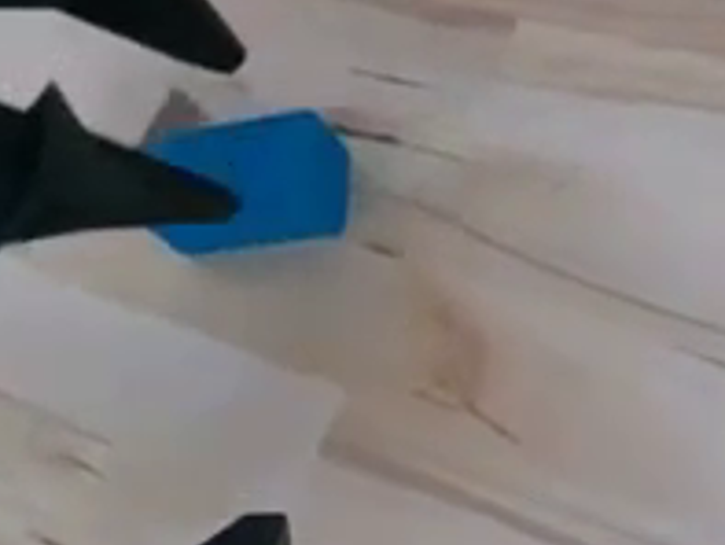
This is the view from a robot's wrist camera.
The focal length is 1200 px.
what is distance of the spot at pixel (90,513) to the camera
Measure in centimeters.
The depth is 38.4 cm.

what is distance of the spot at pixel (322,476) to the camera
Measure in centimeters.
The depth is 35.4 cm.

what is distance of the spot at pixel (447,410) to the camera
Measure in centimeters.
The depth is 34.5 cm.

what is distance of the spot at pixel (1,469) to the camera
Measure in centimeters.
The depth is 40.7 cm.

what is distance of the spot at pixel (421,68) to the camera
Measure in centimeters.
The depth is 39.7 cm.

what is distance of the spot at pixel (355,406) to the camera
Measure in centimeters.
The depth is 35.8 cm.

